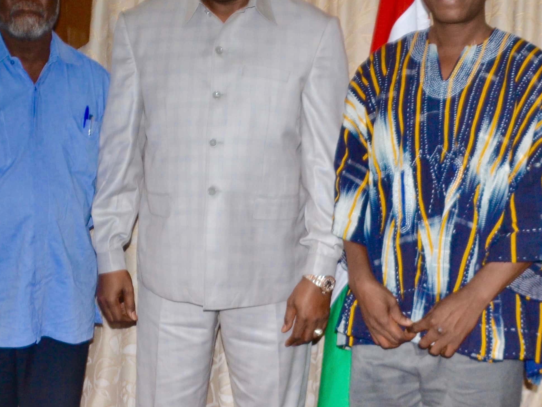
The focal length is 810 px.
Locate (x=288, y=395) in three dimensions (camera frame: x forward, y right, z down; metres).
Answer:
(2.29, 0.05, 0.53)

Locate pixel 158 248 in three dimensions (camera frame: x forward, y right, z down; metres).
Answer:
(2.22, -0.30, 0.12)

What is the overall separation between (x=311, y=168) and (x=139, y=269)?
1.88ft

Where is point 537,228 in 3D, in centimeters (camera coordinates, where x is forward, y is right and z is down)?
(174, 57, 5)

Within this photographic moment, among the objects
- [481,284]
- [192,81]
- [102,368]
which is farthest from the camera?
[102,368]

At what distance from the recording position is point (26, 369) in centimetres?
232

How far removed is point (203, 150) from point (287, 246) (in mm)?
350

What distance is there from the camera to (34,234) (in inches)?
88.5

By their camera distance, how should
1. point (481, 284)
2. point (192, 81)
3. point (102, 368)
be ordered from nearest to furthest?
point (481, 284) → point (192, 81) → point (102, 368)

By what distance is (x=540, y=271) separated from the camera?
1809 millimetres

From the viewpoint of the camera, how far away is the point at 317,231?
220cm

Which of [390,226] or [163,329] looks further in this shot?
[163,329]

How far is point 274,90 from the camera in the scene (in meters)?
2.18

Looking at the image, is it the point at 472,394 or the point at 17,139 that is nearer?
the point at 472,394

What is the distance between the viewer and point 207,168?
7.13 feet

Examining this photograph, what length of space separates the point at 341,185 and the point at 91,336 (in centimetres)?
87

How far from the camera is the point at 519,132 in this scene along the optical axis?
1.78 m

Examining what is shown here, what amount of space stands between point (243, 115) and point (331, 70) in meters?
0.27

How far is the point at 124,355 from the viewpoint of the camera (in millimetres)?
3052

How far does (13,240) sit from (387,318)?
3.48 feet

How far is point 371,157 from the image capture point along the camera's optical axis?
1.95 m

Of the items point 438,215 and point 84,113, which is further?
point 84,113

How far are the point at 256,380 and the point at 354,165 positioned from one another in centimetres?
69
